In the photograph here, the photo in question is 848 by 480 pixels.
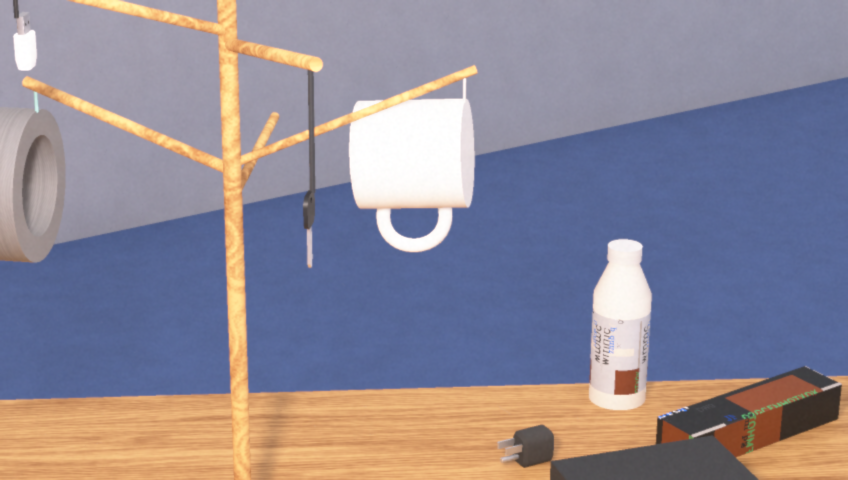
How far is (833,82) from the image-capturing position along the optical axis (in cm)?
482.9

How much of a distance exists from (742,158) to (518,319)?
1.133m

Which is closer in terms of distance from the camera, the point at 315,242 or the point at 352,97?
the point at 315,242

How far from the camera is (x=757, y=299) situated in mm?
3402

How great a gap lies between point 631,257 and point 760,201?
8.089ft

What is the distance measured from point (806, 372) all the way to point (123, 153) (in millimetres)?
2340

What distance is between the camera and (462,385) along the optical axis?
3036 mm

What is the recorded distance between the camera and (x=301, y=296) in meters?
3.397

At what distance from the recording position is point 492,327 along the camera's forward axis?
326.7 cm

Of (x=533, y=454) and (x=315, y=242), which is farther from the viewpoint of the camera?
(x=315, y=242)

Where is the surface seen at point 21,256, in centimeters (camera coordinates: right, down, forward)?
(-29.5, 1.2, 127.6)

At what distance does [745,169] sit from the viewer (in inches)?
162.60

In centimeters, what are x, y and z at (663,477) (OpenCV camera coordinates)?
(17.8, 17.7, 129.8)

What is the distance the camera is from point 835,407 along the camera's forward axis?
1.548 m

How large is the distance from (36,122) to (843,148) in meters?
3.281

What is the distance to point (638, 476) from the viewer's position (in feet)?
4.262

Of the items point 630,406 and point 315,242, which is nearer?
point 630,406
